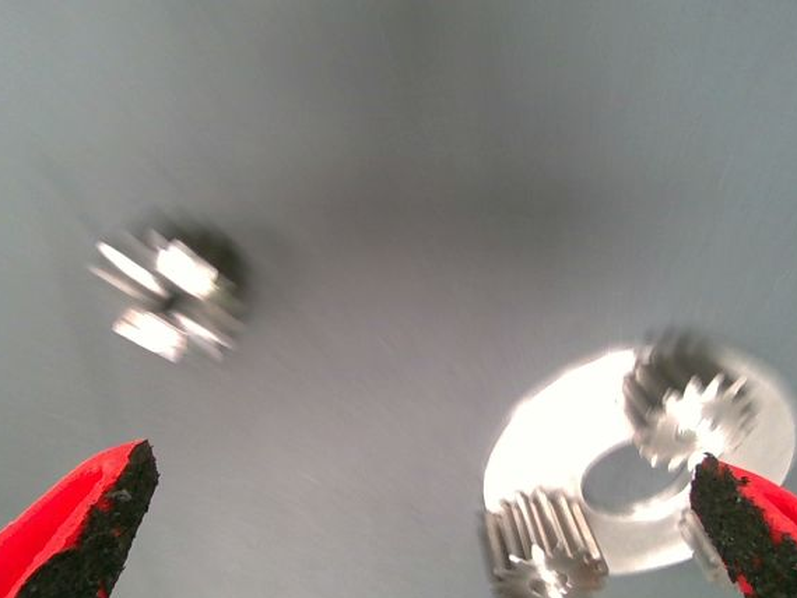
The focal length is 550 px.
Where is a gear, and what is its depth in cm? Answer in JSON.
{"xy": [548, 565], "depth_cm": 23.3}
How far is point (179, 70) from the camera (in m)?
0.166
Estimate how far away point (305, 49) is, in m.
0.165
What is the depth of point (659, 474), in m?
0.256
